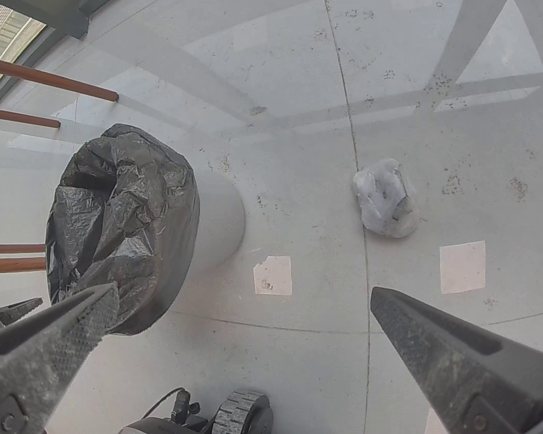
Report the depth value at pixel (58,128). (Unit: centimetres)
71.8 centimetres

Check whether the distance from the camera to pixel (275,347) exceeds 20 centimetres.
Yes

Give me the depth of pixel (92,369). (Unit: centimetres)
73.3 centimetres

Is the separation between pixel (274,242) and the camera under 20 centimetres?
No

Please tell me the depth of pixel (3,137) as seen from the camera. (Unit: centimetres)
97.1 centimetres

